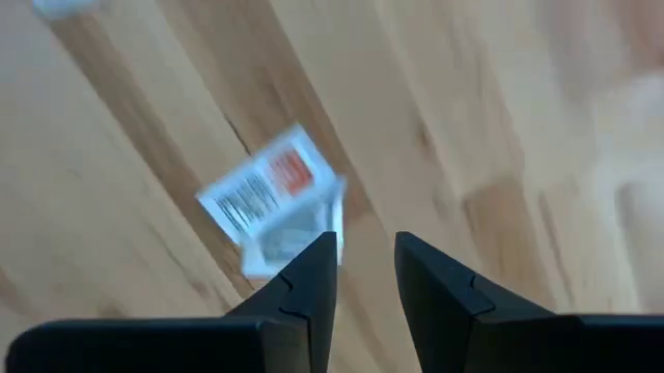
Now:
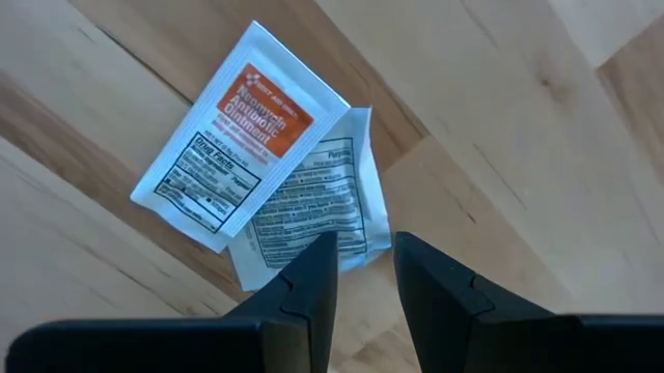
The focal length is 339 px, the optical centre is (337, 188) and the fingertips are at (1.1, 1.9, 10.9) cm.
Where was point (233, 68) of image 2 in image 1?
[283, 146]
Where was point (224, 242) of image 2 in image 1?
[243, 239]
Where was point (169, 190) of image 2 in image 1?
[224, 202]
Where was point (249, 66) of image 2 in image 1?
[292, 148]
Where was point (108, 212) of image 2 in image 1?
[178, 208]
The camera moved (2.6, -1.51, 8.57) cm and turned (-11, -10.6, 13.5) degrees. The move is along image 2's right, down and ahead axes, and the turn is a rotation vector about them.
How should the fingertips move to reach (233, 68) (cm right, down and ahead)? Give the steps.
In image 1: (283, 146)
Lens distortion: small
Without the rotation = (283, 146) rotated by (11, 10.6, -13.5) degrees = (329, 86)
Shift in x = 329 - 233 = 96 px
Pixels from centre = 329 - 337 = -8 px
Depth = (focal length × move right - pixels from centre × move ahead) / shift = (339 × 2.6 - (-8) × 8.57) / 96 = (881.4 - (-68.56)) / 96 = 949.96 / 96 = 9.9 cm
Right of the camera = (x - centre x) × depth / focal length = (233 - 337) × 9.9 / 339 = -3.0 cm
Down from the camera = (y - centre y) × depth / focal length = (68 - 188) × 9.9 / 339 = -3.5 cm
From the fingertips = (right, down, depth) - fingertips = (-3.0, -3.5, 9.9) - (1.1, 1.9, 10.9) = (-4.1, -5.4, -1.0) cm
Between the fingers? no
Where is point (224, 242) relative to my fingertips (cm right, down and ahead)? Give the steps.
In image 1: (243, 239)
Lens distortion: small
Without the rotation = (243, 239) rotated by (11, 10.6, -13.5) degrees = (315, 186)
Shift in x = 315 - 224 = 91 px
Pixels from centre = 315 - 337 = -22 px
Depth = (focal length × move right - pixels from centre × move ahead) / shift = (339 × 2.6 - (-22) × 8.57) / 91 = (881.4 - (-188.54)) / 91 = 1069.94 / 91 = 11.8 cm
Right of the camera = (x - centre x) × depth / focal length = (224 - 337) × 11.8 / 339 = -3.9 cm
Down from the camera = (y - centre y) × depth / focal length = (242 - 188) × 11.8 / 339 = 1.9 cm
From the fingertips = (right, down, depth) - fingertips = (-3.9, 1.9, 11.8) - (1.1, 1.9, 10.9) = (-5.0, 0.0, 0.9) cm
Between the fingers? no
